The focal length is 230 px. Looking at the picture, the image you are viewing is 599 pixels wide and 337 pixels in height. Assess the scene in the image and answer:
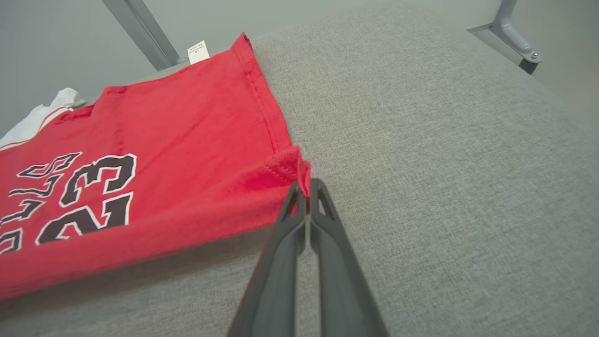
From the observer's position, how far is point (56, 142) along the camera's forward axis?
260 millimetres

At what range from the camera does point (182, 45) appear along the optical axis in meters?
0.580

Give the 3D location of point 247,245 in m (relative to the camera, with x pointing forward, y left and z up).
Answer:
(0.158, 0.035, -0.053)

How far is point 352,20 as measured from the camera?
1.009ft

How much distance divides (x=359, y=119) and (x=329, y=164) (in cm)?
5.4

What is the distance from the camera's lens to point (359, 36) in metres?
0.276

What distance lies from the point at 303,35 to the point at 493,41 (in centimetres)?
81.3

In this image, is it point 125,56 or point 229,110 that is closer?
point 229,110

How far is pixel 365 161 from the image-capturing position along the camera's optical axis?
178 mm

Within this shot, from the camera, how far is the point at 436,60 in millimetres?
232

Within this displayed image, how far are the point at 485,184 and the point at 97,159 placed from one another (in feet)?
1.109

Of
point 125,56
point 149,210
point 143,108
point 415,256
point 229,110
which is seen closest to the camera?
point 415,256

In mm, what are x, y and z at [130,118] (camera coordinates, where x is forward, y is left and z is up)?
(256, 191, 56)

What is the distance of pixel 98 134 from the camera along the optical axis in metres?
0.251

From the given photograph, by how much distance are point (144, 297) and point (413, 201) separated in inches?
7.63

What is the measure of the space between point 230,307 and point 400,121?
0.613ft

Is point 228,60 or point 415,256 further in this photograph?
point 228,60

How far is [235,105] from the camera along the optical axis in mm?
230

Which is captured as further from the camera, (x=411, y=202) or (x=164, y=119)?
(x=164, y=119)

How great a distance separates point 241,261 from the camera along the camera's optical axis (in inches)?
6.04

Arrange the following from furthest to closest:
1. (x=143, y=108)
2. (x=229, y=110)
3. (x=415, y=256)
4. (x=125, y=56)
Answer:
1. (x=125, y=56)
2. (x=143, y=108)
3. (x=229, y=110)
4. (x=415, y=256)

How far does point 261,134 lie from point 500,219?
0.603 ft

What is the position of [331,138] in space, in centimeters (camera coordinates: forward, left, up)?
(19.4, -2.8, 2.5)
